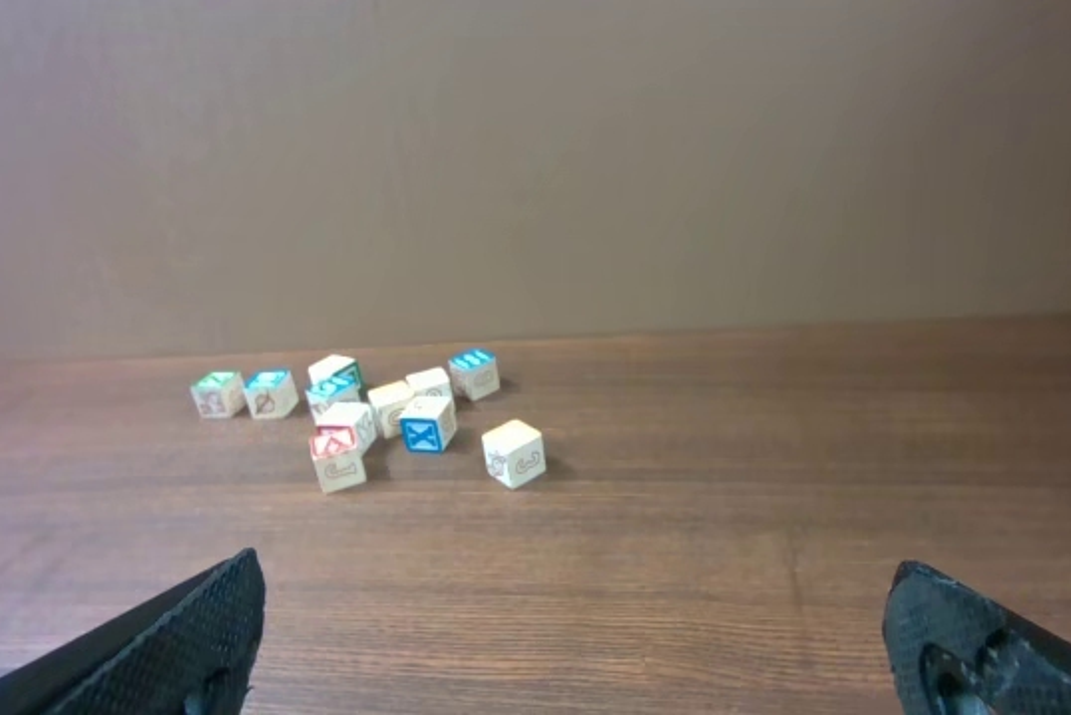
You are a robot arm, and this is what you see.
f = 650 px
estimated width of the bird cube located at (x=428, y=419):
3.8 centimetres
dist the pale cube located at (x=335, y=447) to the bird cube located at (x=428, y=419):
6.5 centimetres
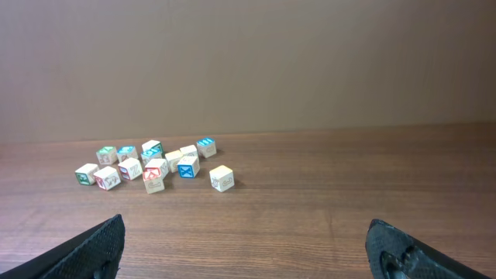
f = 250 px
dist the pale cube located at (x=107, y=153) to the bird cube located at (x=107, y=178):
10.4 centimetres
